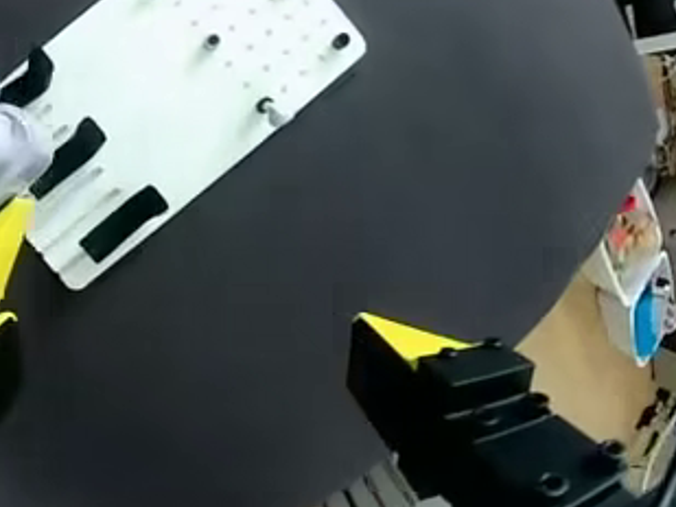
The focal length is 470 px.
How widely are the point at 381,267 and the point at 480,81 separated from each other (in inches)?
7.44

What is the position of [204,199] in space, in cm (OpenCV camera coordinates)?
(-9.6, -3.9, 32.5)

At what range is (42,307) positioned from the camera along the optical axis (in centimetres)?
29.8

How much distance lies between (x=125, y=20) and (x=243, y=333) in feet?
0.836

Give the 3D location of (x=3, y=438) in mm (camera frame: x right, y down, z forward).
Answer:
(-271, 182, 307)

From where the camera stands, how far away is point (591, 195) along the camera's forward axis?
48.3cm

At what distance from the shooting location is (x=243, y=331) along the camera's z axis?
359mm

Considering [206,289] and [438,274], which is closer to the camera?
[206,289]

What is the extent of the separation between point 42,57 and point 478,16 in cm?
37.1

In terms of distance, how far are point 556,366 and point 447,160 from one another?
1536mm

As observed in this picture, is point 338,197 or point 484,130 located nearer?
point 338,197

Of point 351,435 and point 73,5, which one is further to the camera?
point 351,435

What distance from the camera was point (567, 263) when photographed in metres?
0.486

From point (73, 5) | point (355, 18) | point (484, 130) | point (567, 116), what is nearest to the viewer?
point (73, 5)

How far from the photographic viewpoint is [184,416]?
1.174ft

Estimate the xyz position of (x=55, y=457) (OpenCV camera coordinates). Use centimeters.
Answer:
(-22.7, 19.6, 32.7)

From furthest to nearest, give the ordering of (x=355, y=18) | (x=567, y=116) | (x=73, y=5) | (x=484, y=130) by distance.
(x=567, y=116) → (x=484, y=130) → (x=355, y=18) → (x=73, y=5)

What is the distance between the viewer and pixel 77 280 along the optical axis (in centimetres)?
30.0

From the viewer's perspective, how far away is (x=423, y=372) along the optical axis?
0.086 m

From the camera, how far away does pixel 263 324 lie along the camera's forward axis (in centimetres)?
36.3

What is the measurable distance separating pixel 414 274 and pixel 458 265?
0.157 feet

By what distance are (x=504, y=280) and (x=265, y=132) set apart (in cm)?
28.1

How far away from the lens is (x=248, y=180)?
1.093 feet
